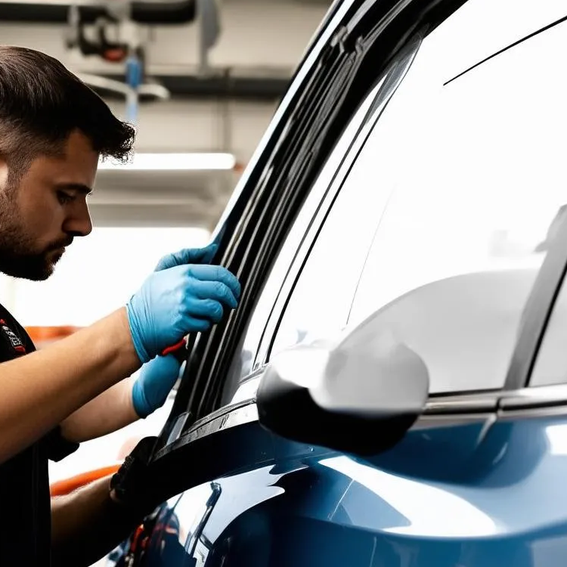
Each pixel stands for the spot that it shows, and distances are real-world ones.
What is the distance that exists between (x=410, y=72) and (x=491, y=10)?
0.19 m

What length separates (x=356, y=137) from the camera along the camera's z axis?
1.20m

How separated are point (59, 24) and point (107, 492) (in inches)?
325

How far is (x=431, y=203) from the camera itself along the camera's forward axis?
2.76 feet

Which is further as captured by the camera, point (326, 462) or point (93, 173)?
point (93, 173)

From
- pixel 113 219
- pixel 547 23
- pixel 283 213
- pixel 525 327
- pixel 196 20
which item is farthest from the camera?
pixel 113 219

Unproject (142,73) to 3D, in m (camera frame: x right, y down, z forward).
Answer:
(-1.57, -2.34, 10.14)

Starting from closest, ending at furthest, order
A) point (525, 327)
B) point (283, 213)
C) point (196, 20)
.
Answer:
point (525, 327) < point (283, 213) < point (196, 20)

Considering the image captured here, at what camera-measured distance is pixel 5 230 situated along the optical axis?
5.46 feet

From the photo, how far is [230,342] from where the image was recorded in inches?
61.4

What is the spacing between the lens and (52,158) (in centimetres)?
169

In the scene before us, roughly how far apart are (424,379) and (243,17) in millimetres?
11189

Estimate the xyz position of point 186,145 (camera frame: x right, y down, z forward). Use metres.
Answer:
(-1.35, -1.92, 12.69)

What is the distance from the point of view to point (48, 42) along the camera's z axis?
11241 millimetres

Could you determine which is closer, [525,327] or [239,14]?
[525,327]

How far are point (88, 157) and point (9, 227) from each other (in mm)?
217

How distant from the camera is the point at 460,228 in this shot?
77 cm

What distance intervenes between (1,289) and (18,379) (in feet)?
47.1

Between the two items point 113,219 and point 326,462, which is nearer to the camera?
point 326,462

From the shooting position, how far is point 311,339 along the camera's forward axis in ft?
3.55

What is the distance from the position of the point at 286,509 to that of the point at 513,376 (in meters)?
0.36

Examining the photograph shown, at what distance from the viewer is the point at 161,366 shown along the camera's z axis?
6.01 feet

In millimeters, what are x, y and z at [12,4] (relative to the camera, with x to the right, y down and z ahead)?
(-2728, -2812, 9107)
